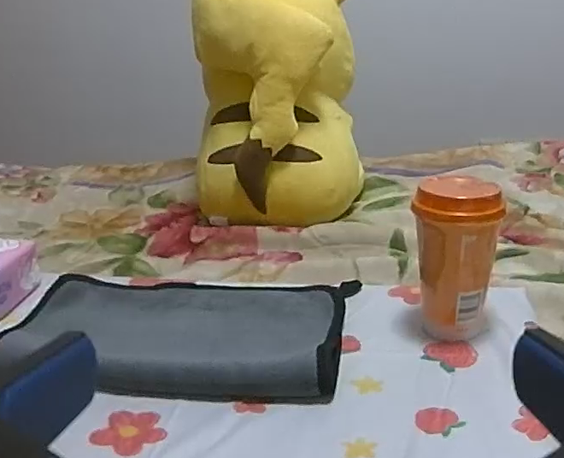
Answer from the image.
How far is the point at (341, 134) located from the point at (383, 53)?
[1] 1.0 metres
[2] 2.0 metres
[3] 4.3 metres
-> [1]
the depth at the point at (341, 134)?
[1] 0.2 metres
[2] 1.8 metres
[3] 0.5 metres
[4] 0.9 metres
-> [4]
Which one's nearer, the point at (443, 391) or the point at (132, 89)?
[1] the point at (443, 391)
[2] the point at (132, 89)
-> [1]
